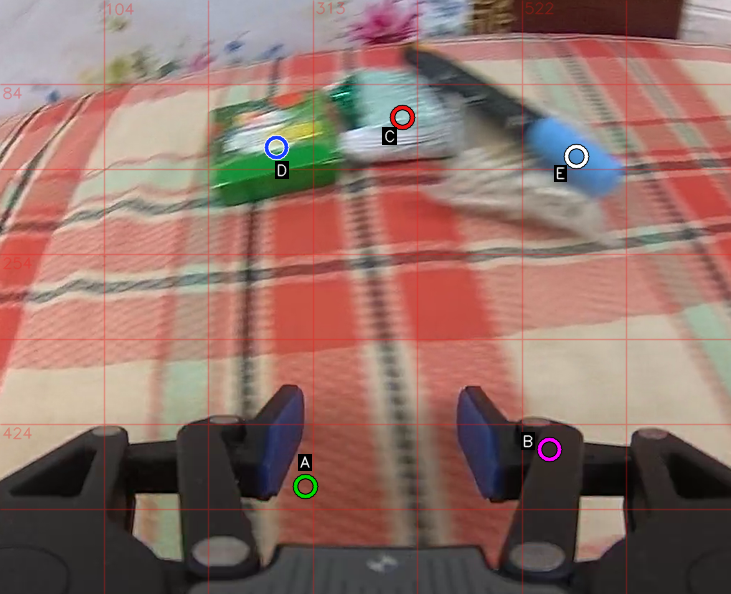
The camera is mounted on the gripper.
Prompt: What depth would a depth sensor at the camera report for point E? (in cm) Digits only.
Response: 19.6

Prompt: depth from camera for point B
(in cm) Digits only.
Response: 8.9

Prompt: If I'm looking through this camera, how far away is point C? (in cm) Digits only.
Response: 23.0

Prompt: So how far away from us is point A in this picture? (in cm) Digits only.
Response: 15.1

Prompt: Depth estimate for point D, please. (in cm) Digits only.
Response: 23.2

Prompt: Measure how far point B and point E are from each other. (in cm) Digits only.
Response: 14.5

